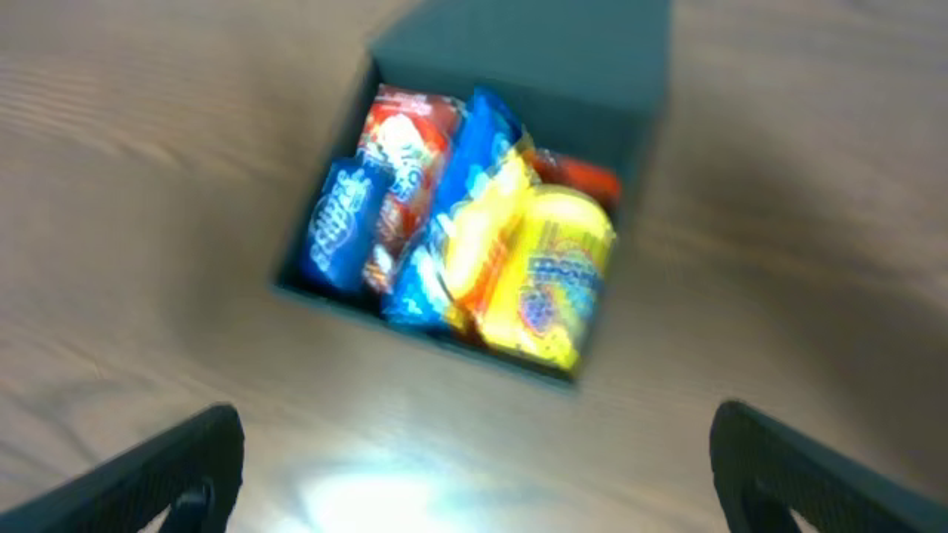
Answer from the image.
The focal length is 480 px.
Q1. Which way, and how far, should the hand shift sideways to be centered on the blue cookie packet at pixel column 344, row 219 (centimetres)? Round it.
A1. left by 8

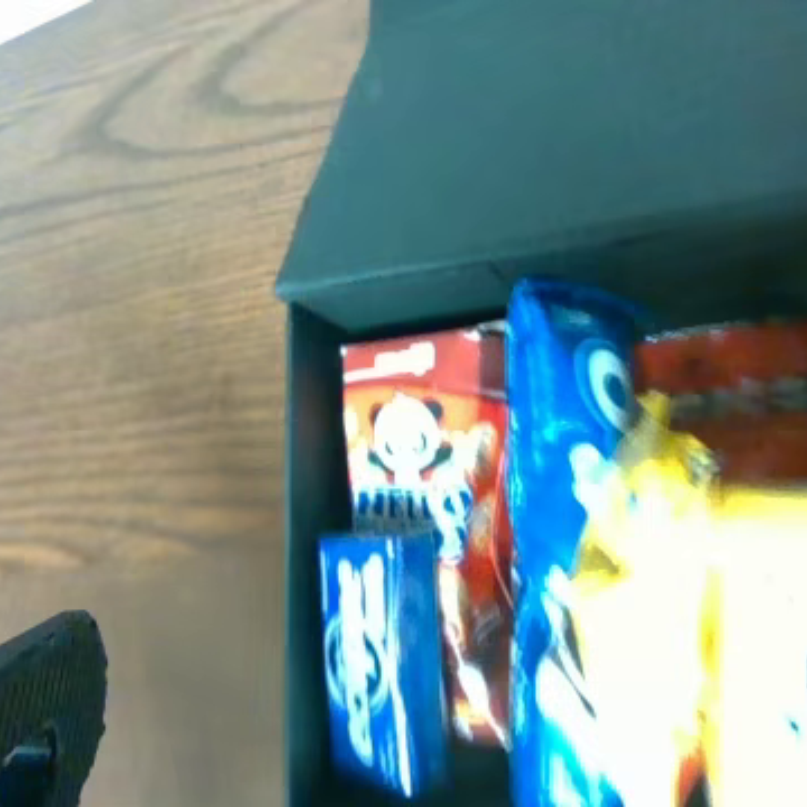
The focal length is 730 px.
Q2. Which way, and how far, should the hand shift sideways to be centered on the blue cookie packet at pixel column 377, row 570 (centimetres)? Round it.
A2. left by 2

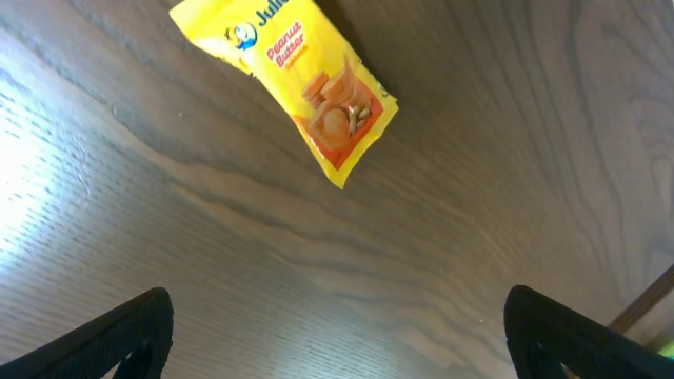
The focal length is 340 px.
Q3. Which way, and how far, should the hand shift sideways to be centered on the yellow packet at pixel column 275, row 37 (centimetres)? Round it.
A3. left by 3

